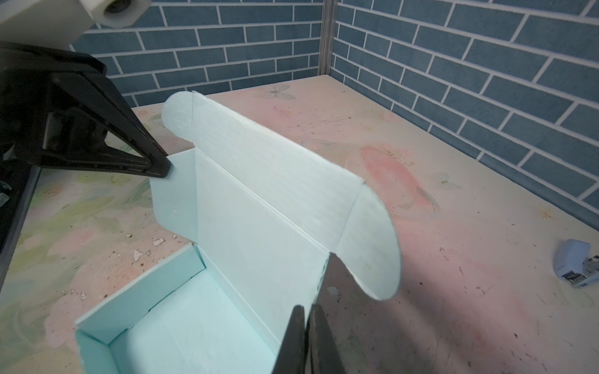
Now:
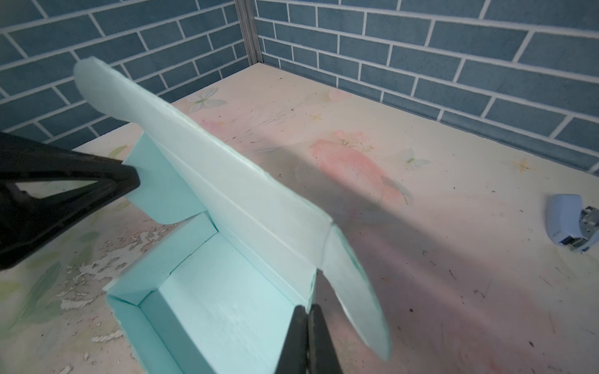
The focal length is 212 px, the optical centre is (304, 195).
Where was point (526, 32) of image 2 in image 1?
[571, 102]
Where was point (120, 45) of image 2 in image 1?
[229, 33]
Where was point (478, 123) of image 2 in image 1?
[514, 171]
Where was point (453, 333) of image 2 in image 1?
[452, 308]
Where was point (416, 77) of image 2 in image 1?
[466, 118]
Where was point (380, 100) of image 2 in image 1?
[427, 130]
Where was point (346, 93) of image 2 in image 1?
[399, 117]
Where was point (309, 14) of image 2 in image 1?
[383, 45]
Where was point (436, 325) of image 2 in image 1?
[439, 299]
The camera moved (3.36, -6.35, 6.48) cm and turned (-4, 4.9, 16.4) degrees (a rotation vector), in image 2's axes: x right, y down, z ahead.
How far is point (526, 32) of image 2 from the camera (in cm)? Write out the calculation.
Match in image 1: (571, 102)
Lens distortion: small, but non-square pixels can throw off triangulation
Depth ~ 28.1 cm
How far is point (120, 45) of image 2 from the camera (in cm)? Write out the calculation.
Match in image 1: (229, 33)
Lens distortion: small, but non-square pixels can throw off triangulation
Depth ~ 45.7 cm
